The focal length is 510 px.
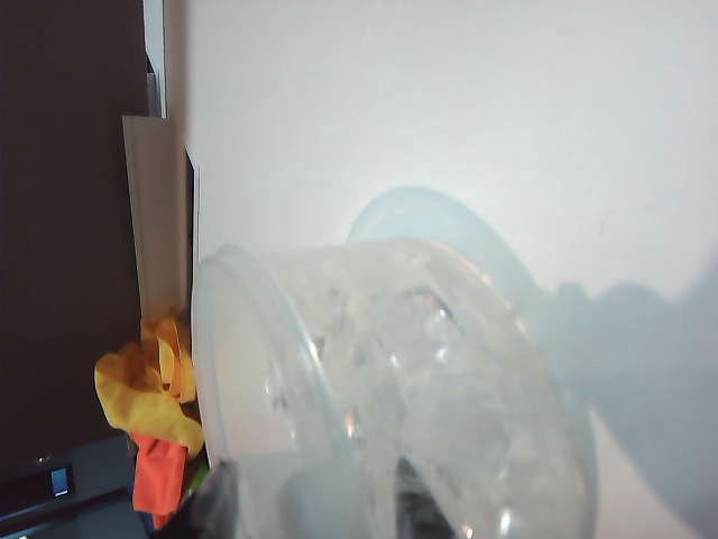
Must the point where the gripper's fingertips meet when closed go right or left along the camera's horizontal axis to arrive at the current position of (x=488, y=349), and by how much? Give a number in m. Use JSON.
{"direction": "right", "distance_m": 0.046}

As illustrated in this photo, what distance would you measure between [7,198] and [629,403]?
677 millimetres

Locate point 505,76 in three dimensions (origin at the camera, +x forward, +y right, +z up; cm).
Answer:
(14.2, 3.9, 5.3)

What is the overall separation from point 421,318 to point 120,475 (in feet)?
10.709

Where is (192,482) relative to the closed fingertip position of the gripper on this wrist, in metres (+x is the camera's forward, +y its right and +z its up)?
(0.629, -0.235, -0.265)

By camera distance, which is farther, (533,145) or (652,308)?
(533,145)

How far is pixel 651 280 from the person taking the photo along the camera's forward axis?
115mm

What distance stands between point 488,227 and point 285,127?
17.0cm

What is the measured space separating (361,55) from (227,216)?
0.865 feet

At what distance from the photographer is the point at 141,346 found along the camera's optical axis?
0.838m

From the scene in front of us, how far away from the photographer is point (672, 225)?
109 mm

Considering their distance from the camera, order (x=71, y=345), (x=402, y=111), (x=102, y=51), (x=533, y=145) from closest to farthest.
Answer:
1. (x=533, y=145)
2. (x=402, y=111)
3. (x=102, y=51)
4. (x=71, y=345)

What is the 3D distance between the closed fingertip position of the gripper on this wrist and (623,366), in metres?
0.078

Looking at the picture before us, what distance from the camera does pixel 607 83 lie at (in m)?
0.117

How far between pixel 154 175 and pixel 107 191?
0.081 meters

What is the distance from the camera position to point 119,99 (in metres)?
0.570

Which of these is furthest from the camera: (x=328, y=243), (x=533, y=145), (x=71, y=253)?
(x=71, y=253)

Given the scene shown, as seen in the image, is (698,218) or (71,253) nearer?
(698,218)

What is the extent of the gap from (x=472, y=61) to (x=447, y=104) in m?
0.017

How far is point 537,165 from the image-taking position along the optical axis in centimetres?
13.7

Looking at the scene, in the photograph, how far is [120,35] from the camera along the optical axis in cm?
52.3

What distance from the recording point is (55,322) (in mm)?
757

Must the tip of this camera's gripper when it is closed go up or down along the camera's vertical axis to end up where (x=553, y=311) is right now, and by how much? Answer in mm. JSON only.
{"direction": "up", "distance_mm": 25}

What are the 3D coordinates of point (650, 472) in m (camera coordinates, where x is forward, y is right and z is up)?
(0.123, 0.068, -0.049)

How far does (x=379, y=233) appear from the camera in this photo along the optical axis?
0.709 feet

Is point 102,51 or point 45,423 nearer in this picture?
point 102,51

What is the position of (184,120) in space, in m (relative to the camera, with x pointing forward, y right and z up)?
(0.522, -0.184, 0.150)
